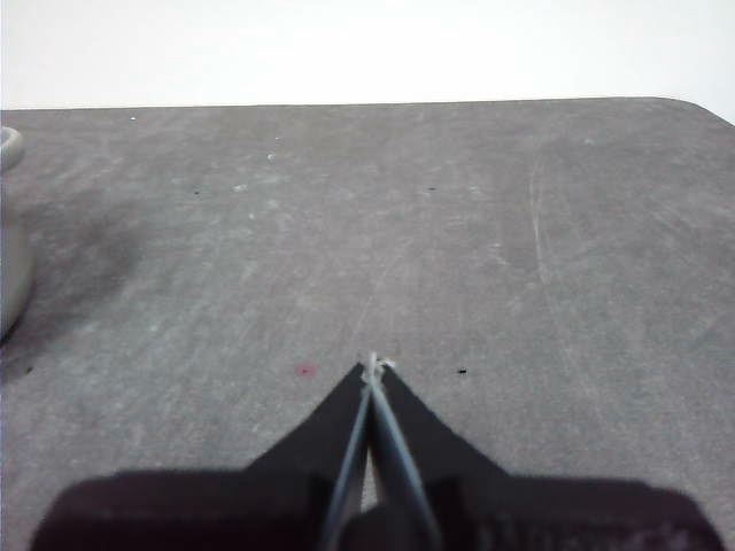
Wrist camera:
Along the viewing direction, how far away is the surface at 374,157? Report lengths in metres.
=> 0.551
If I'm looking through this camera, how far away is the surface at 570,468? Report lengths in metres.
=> 0.237
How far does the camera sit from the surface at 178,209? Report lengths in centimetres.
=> 45.7
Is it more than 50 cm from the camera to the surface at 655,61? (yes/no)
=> Yes
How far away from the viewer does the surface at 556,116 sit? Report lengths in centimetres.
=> 65.5
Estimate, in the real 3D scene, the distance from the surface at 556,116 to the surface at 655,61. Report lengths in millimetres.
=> 166
